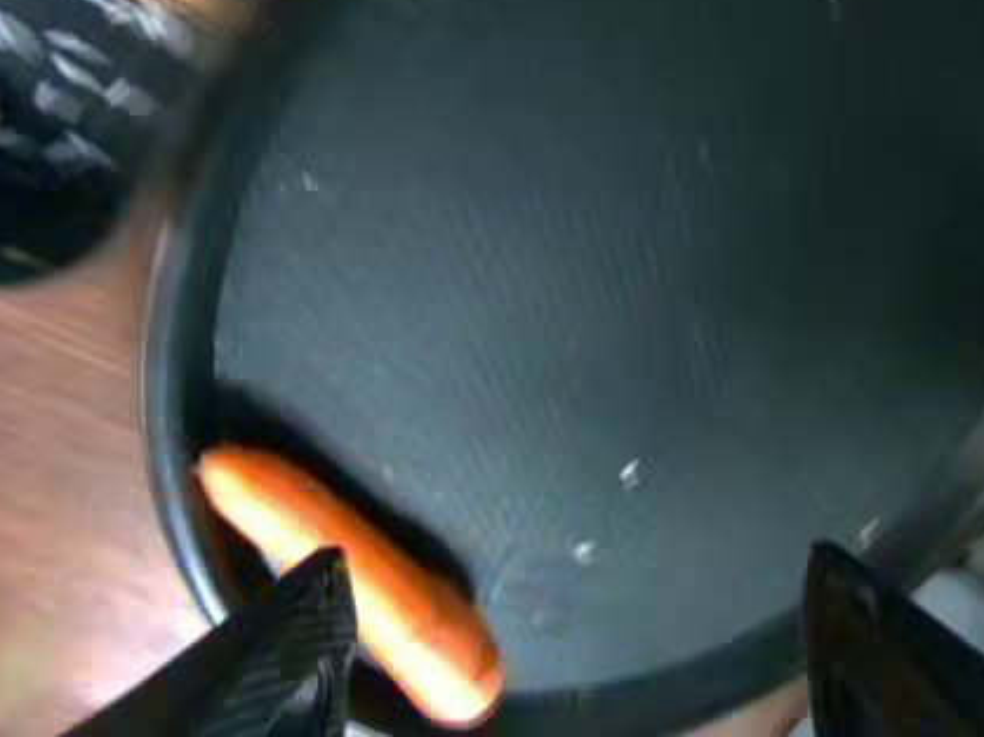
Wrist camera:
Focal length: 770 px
The gripper should point straight at the carrot located at <422, 629>. How far must it move in each in-plane direction, in millimetres? Roughly is fine.
48 mm left, then 116 mm down

Along the gripper's pointing direction, would the carrot located at <422, 629> lie beyond a 200 mm advance? Return a boolean.
false

